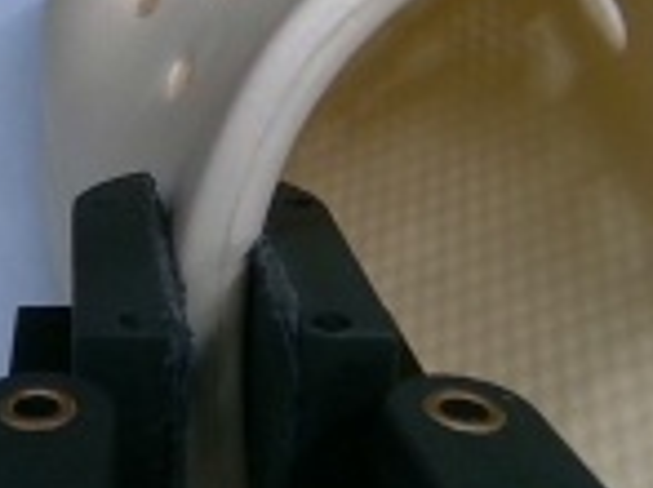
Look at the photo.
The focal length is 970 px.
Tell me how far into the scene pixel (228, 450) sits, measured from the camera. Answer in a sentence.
The depth at pixel (228, 450) is 9.1 cm.

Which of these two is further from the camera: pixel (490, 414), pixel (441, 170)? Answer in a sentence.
Looking at pixel (490, 414) and pixel (441, 170), the one further back is pixel (441, 170).

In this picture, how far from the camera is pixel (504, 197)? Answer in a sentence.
Pixel (504, 197) sits 19.8 cm from the camera.

